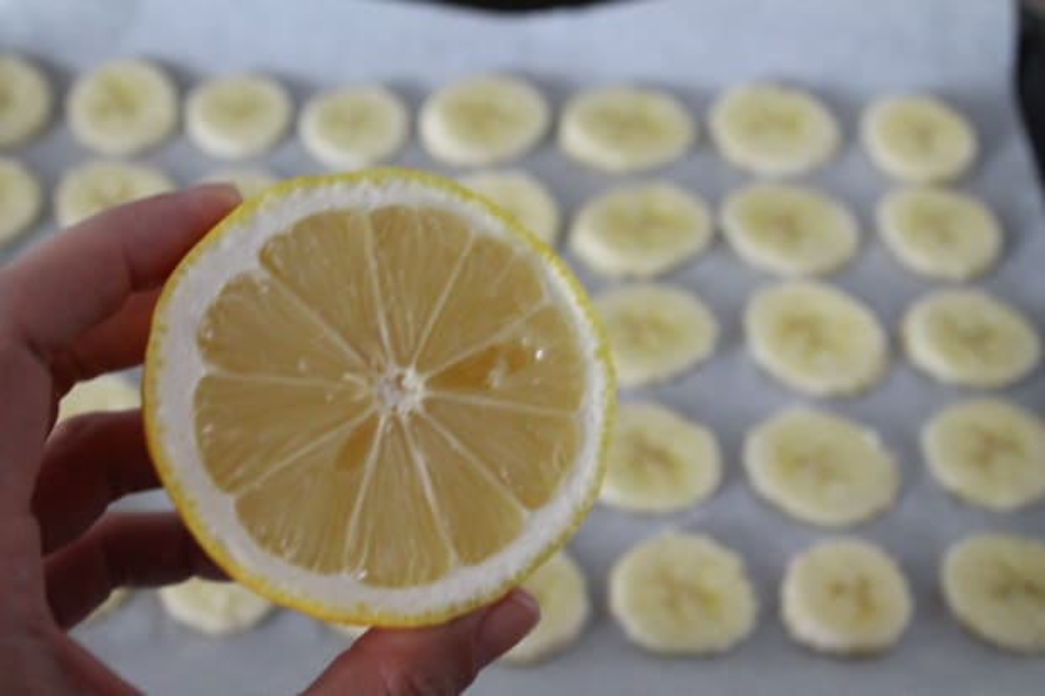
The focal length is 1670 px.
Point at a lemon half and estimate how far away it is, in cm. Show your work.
Location: (376, 398)
Edge pixels: (160, 297), (592, 496)
Apparent size = sqrt((592 - 160)**2 + (496 - 297)**2) = 476 px
Physical size ~ 6.1 cm
Distance = focal length * physical size / apparent size = 1670 * 6.1 / 476 = 21.4 cm
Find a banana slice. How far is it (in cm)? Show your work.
Location: (821, 467)
Edge pixels: (744, 444), (897, 491)
Apparent size = sqrt((897 - 744)**2 + (491 - 444)**2) = 160 px
Physical size ~ 3.2 cm
Distance = focal length * physical size / apparent size = 1670 * 3.2 / 160 = 33.4 cm
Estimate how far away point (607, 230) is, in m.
0.376
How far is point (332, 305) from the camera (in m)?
0.217
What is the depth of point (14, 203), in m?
0.380
